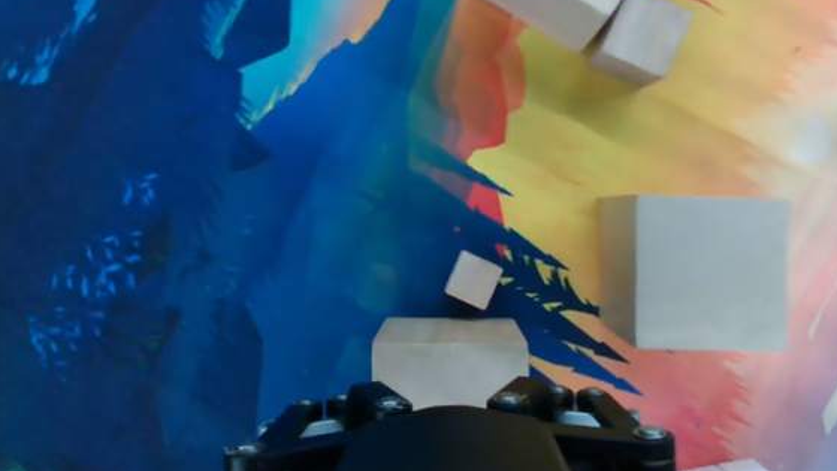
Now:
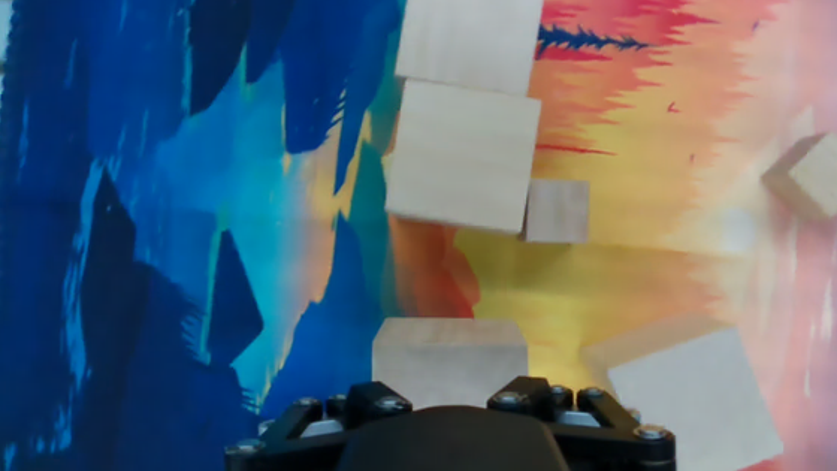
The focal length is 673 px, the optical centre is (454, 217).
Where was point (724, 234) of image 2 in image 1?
[797, 140]
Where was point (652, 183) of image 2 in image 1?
[746, 59]
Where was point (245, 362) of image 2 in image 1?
[256, 74]
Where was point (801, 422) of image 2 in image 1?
[794, 360]
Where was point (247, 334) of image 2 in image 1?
[268, 45]
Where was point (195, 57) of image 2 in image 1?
out of view
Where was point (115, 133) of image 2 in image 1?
out of view
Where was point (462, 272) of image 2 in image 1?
[514, 73]
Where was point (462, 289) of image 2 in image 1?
[507, 90]
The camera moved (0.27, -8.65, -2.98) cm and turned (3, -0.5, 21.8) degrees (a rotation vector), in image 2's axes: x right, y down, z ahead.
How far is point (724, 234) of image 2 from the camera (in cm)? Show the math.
Same point in image 1: (797, 140)
Lens distortion: small
With the camera's turn undone = (797, 140) rotated by (-3, 0.5, -21.8) degrees = (755, 52)
Parallax in y = 52 - 234 = -182 px
Pixels from centre = 52 - 217 = -165 px
Depth = (focal length * move down - pixels from centre * move ahead) / parallax = (673 * (-8.65) - (-165) * (-2.98)) / (-182) = (-5821.45 - 491.7) / (-182) = -6313.15 / (-182) = 34.7 cm
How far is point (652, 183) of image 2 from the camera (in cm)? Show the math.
Same point in image 1: (746, 59)
Lens distortion: small
With the camera's turn undone = (746, 59) rotated by (-3, 0.5, -21.8) degrees = (676, -2)
Parallax in y = -2 - 183 = -185 px
Pixels from centre = -2 - 217 = -219 px
Depth = (focal length * move down - pixels from centre * move ahead) / parallax = (673 * (-8.65) - (-219) * (-2.98)) / (-185) = (-5821.45 - 652.62) / (-185) = -6474.07 / (-185) = 35.0 cm
